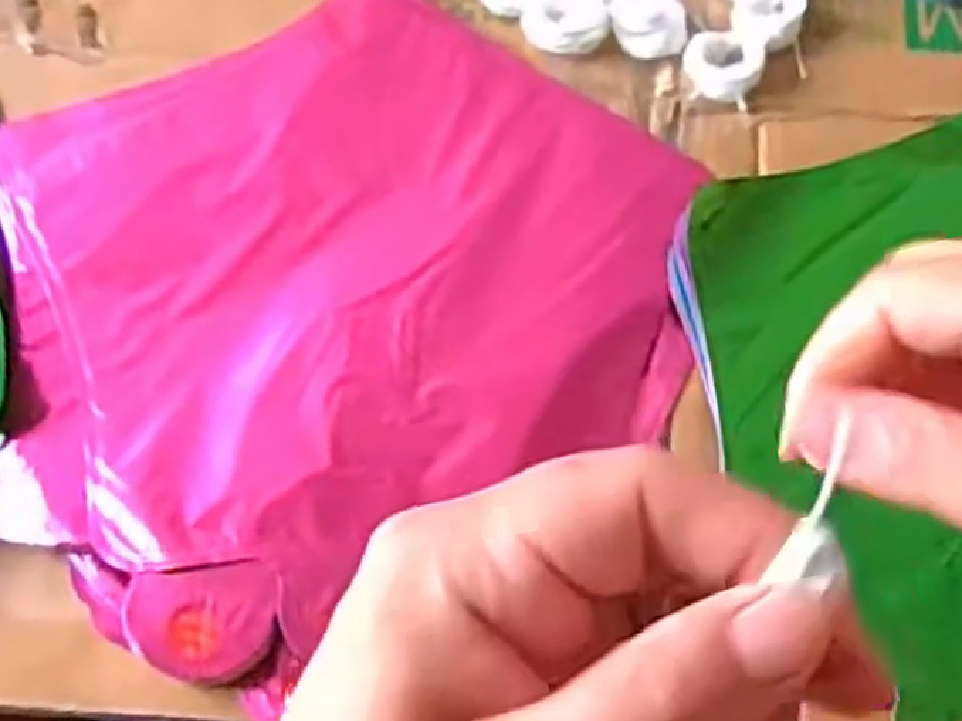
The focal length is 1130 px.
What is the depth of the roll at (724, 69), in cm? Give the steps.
Endpoints: (680, 64), (767, 64)
True span ≈ 3.3 cm
Span in pixels = 767 - 680 = 87 px
Depth = focal length * true span / span in pixels = 1130 * 3.3 / 87 = 42.9 cm
